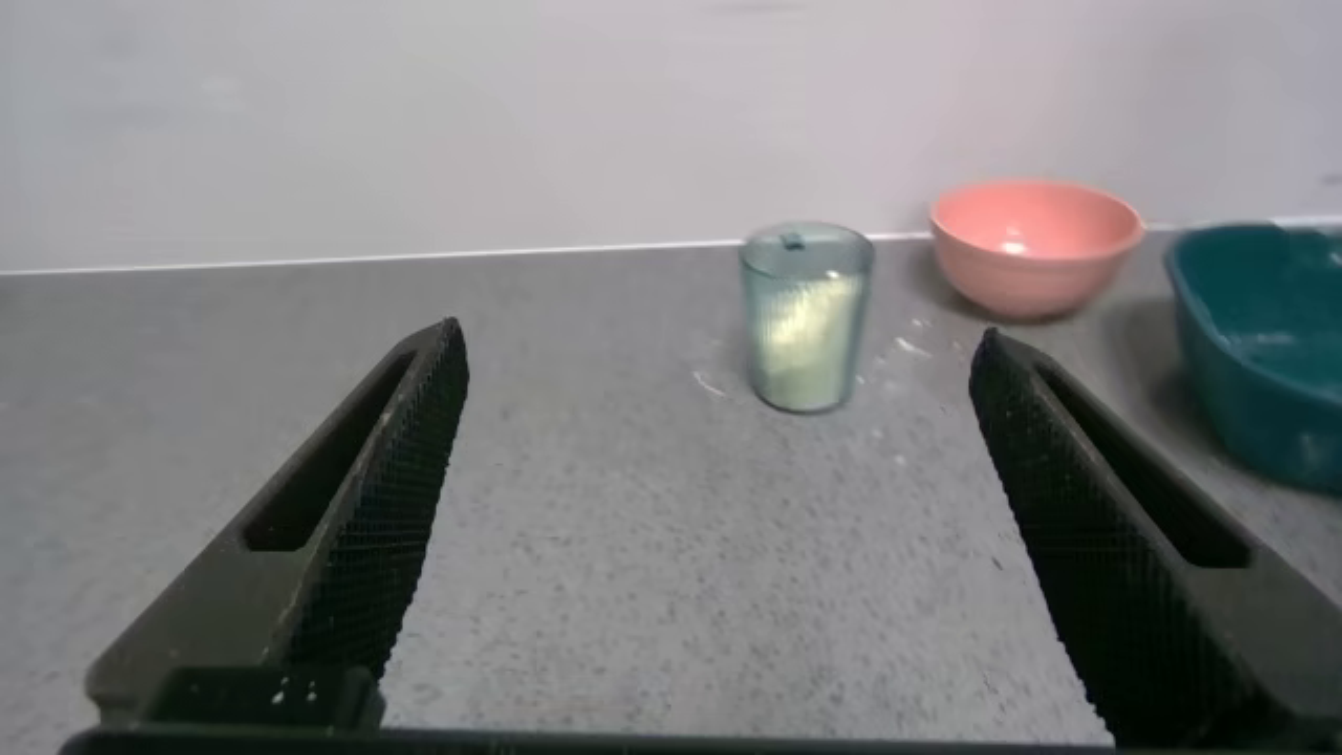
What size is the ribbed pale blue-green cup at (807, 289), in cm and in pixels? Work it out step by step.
Physical span ≈ 13.2 cm
Endpoints: (807, 223), (807, 412)
Span in the image = 412 − 223 = 189 px
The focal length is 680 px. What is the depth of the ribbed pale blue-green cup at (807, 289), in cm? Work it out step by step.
Distance = focal length × physical span / span in the image = 680 × 13.2 / 189 = 47.5 cm
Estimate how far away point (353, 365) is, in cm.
58.8
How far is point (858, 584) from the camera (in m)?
0.355
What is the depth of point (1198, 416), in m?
0.429
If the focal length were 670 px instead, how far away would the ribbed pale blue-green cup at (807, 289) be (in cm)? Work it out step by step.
Distance = focal length × physical span / span in the image = 670 × 13.2 / 189 = 46.8 cm
